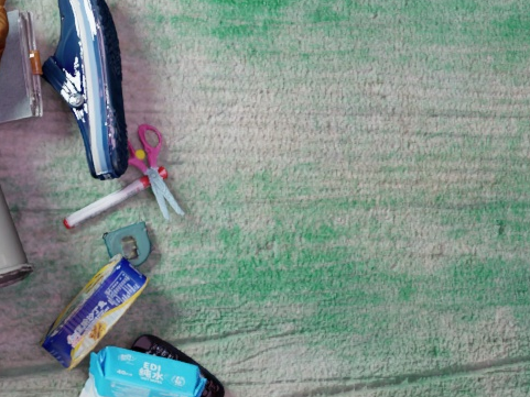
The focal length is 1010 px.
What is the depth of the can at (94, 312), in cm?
121.6
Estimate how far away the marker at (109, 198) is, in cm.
126.0
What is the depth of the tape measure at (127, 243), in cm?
125.6
